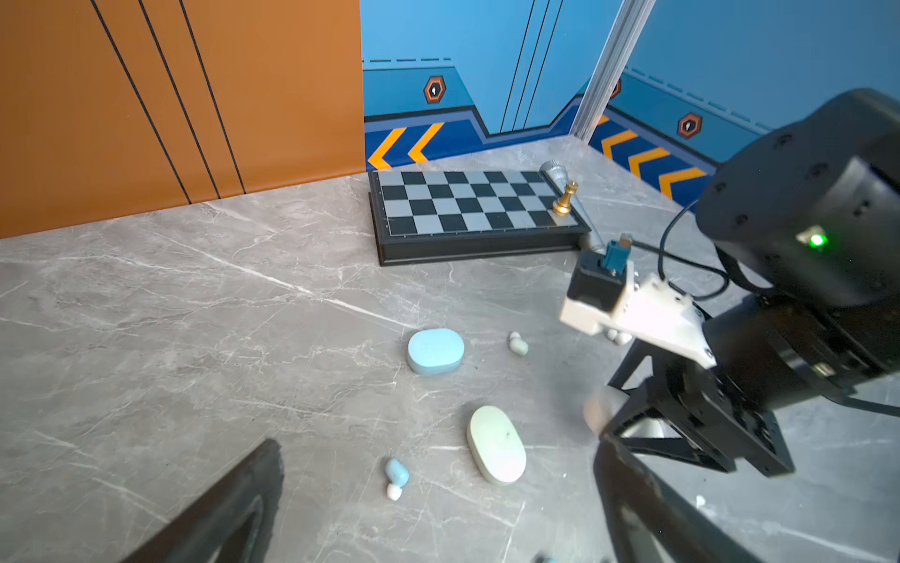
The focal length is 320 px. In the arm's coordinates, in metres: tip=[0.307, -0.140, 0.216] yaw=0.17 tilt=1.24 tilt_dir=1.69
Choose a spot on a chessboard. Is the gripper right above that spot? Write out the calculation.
Chessboard: pixel (442, 216)
Spot straight below the gripper: (397, 549)
Gap right in the image ≈ 0.032 m
Gap up in the image ≈ 0.339 m
Image right, in the arm's axes = (cos(yaw), sin(yaw)) = (cos(0.17), sin(0.17)) = (0.986, 0.169)
Image up, in the arm's axes = (-sin(yaw), cos(yaw)) = (-0.169, 0.986)
Move = gap right × image right + gap up × image up = 0.032 × (0.986, 0.169) + 0.339 × (-0.169, 0.986) = (-0.026, 0.340) m
Goal = tip + move = (0.307, -0.140) + (-0.026, 0.340) = (0.281, 0.200) m
Distance to move = √((-0.026)² + 0.340²) = 0.341 m
Lined up (within 0.02 m)? 0.341 ≥ 0.02, so no
